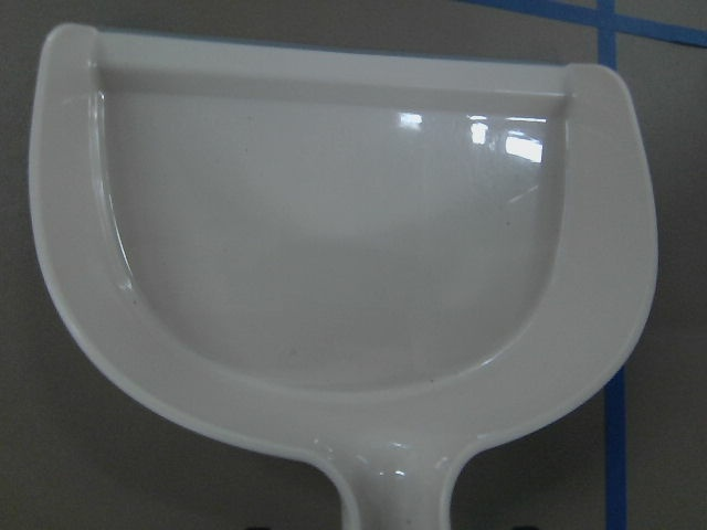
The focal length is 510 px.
Question: I need to know if the empty dustpan at <333, 221> is closer than 0.1 meters to the camera.
Answer: No

Question: I want to know how far the point at <21, 441> is from the camera.
Answer: Approximately 0.193 meters

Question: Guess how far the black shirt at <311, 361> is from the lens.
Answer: I don't see the black shirt anywhere in the frame.

